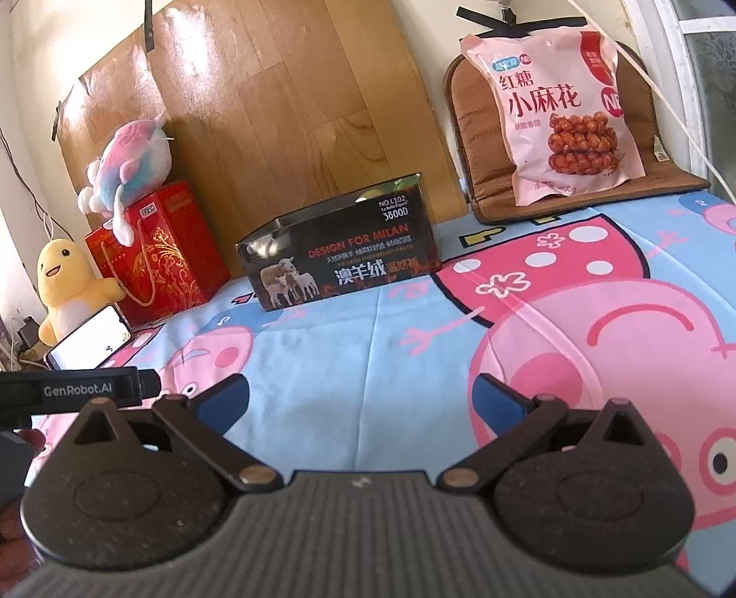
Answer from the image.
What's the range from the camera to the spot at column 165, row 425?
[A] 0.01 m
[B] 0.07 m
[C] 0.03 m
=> [B] 0.07 m
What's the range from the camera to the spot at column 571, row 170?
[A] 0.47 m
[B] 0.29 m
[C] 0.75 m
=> [B] 0.29 m
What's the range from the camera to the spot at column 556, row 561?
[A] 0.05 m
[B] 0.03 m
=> [B] 0.03 m
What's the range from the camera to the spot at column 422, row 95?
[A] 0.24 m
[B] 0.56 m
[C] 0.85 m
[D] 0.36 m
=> [D] 0.36 m
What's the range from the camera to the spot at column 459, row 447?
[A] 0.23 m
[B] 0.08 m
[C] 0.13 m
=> [C] 0.13 m
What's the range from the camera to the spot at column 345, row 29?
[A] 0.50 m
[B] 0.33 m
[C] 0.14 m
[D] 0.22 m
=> [B] 0.33 m
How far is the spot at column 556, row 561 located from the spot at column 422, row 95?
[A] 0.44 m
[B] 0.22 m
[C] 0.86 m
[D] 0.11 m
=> [A] 0.44 m
